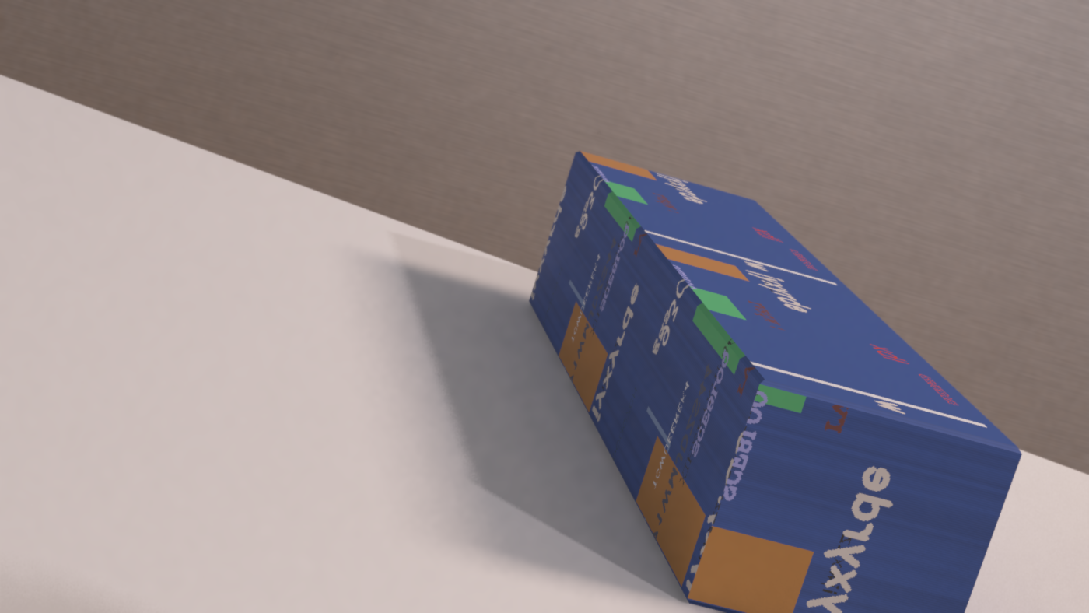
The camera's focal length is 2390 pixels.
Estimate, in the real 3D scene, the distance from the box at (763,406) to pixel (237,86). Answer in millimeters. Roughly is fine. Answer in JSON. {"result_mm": 2812}
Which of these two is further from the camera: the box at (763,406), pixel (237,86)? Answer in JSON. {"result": "pixel (237,86)"}
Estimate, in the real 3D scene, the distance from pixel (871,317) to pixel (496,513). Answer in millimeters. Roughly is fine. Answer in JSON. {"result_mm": 101}
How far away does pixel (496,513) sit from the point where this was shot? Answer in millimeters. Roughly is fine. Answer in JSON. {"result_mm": 406}
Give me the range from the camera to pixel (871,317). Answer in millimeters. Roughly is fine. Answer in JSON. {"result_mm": 468}
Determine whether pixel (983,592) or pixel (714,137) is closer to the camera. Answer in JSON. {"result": "pixel (983,592)"}
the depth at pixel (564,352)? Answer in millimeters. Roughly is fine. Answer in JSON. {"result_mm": 524}
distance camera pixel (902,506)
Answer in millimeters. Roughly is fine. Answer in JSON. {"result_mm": 390}
